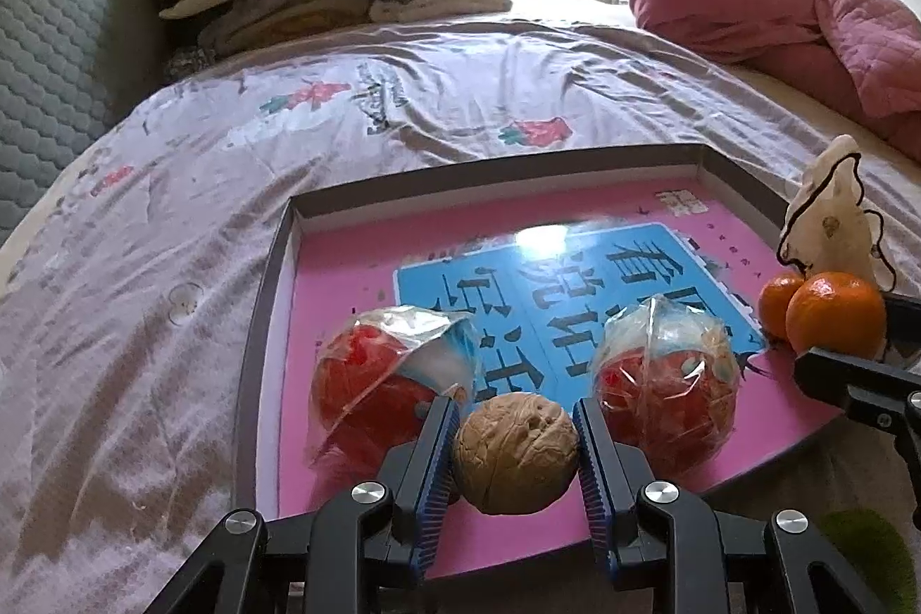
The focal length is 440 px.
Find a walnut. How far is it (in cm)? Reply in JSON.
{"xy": [517, 446], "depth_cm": 9.5}
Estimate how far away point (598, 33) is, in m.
0.66
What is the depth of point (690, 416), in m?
0.11
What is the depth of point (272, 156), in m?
0.33
